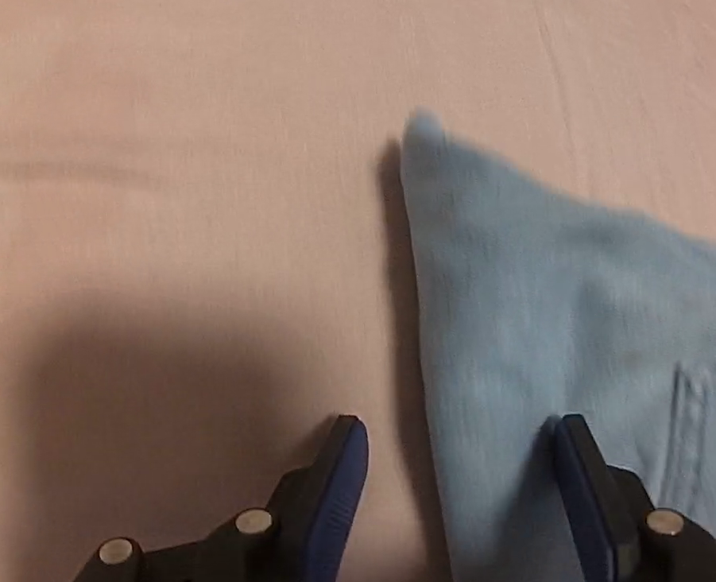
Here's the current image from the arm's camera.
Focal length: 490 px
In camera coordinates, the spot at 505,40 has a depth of 19.3 centimeters.
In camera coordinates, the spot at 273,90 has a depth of 14.8 centimeters.
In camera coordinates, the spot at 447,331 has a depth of 11.2 centimeters.
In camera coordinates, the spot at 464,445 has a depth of 10.8 centimeters.
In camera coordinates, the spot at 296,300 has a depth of 12.8 centimeters.
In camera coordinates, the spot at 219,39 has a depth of 14.9 centimeters.
